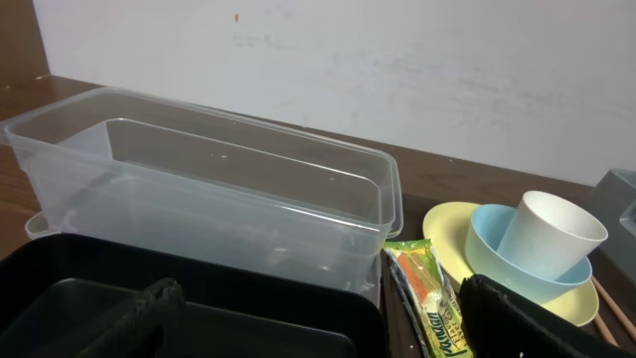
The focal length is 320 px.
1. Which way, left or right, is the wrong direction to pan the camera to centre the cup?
left
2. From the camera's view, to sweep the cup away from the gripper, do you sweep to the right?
yes
